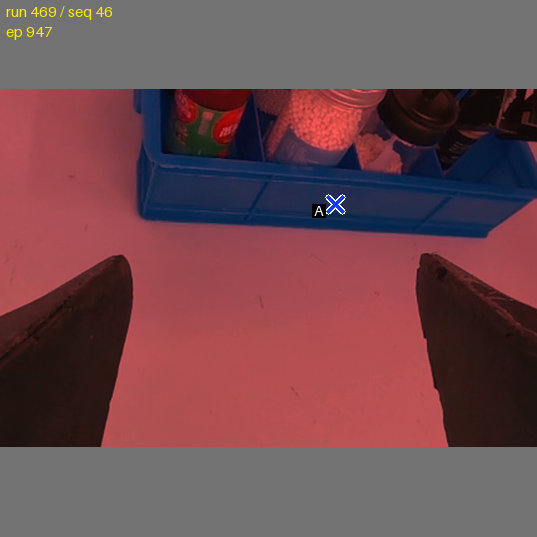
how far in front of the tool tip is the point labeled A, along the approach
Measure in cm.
19.4 centimeters
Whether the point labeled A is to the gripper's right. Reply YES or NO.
YES
